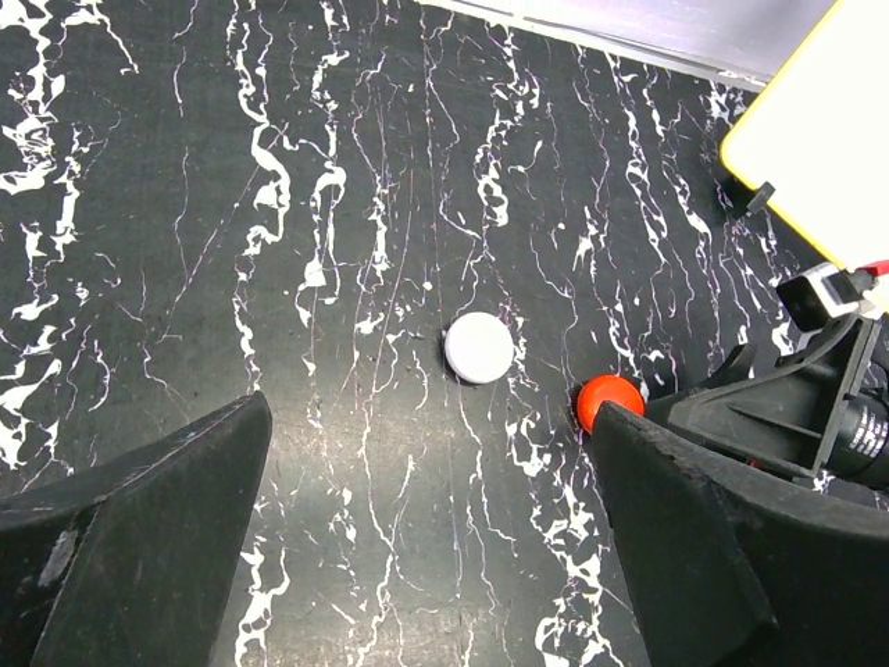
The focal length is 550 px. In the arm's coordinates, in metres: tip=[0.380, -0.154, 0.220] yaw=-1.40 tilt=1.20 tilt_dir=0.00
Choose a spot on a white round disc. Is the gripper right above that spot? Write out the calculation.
White round disc: pixel (477, 339)
Where the gripper would land: (302, 458)
Error right in the image: about 0.108 m
Error up in the image: about 0.081 m
Image right, in the arm's axes = (cos(yaw), sin(yaw)) = (cos(-1.40), sin(-1.40)) = (0.170, -0.985)
Image up, in the arm's axes = (-sin(yaw), cos(yaw)) = (0.985, 0.170)
Move = error right * image right + error up * image up = 0.108 * (0.170, -0.985) + 0.081 * (0.985, 0.170) = (0.098, -0.093) m
Goal = tip + move = (0.380, -0.154) + (0.098, -0.093) = (0.478, -0.247) m
Distance to move = sqrt(0.098^2 + (-0.093)^2) = 0.135 m
Lined up (within 0.02 m)? 0.135 >= 0.02, so no
